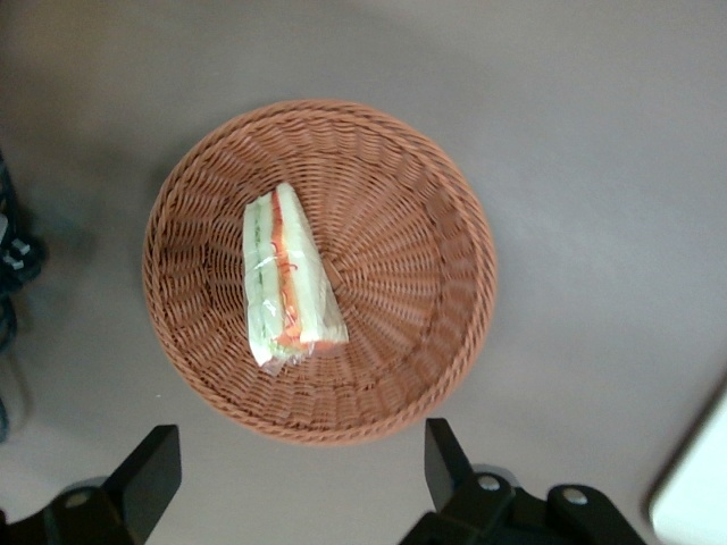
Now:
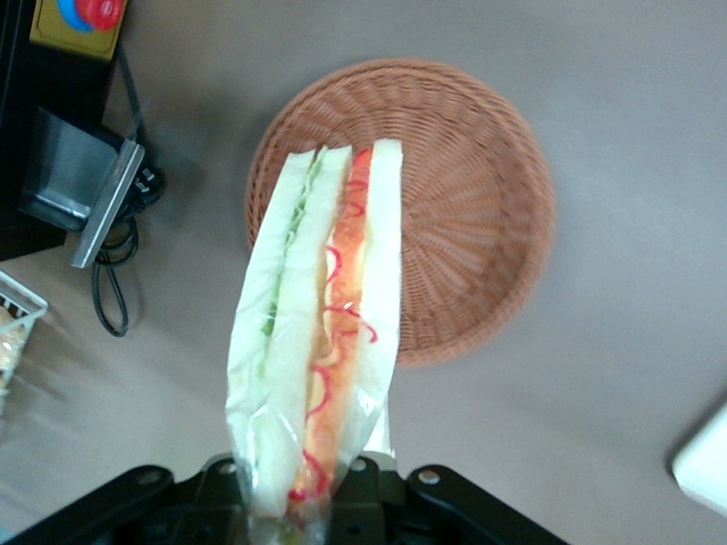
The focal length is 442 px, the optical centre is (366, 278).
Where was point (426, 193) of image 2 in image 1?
[354, 245]
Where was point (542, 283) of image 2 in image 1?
[490, 331]
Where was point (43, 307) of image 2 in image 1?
out of view
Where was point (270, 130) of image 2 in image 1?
[167, 186]
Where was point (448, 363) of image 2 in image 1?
[398, 431]
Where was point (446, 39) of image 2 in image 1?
[360, 77]
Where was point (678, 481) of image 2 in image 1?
[656, 531]
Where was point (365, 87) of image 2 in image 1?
[274, 133]
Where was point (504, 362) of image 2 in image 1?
[460, 422]
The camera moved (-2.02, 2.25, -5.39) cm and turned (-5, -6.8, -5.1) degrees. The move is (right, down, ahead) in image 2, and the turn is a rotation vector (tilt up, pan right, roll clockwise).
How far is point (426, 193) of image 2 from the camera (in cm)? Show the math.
In image 1: (354, 245)
Lens distortion: small
With the camera's turn undone = (354, 245) rotated by (5, 6.8, 5.1) degrees = (411, 207)
Shift in x = 411 - 426 = -15 px
Pixels from centre = 411 - 366 = 45 px
Depth = (focal length * move right - pixels from centre * move ahead) / shift = (442 * (-2.02) - 45 * (-5.39)) / (-15) = (-892.84 - (-242.55)) / (-15) = -650.29 / (-15) = 43.4 cm
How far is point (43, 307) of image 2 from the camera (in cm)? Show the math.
In image 1: out of view, so can't triangulate
Depth ~ 58.7 cm
